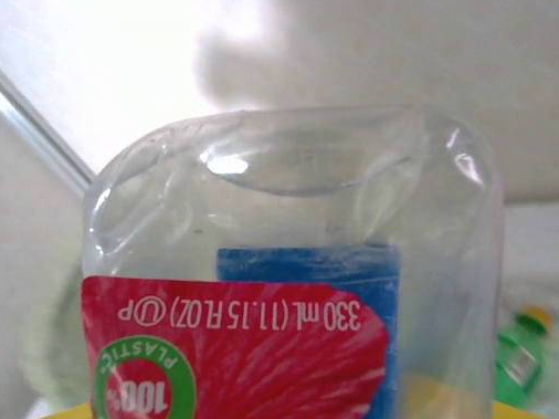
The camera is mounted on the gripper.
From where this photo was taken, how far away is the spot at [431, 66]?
48.3 cm
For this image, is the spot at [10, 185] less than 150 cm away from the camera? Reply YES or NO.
YES
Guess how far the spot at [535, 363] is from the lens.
37.2 cm
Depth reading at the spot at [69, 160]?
86.4 cm
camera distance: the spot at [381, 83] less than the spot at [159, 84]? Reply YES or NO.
YES
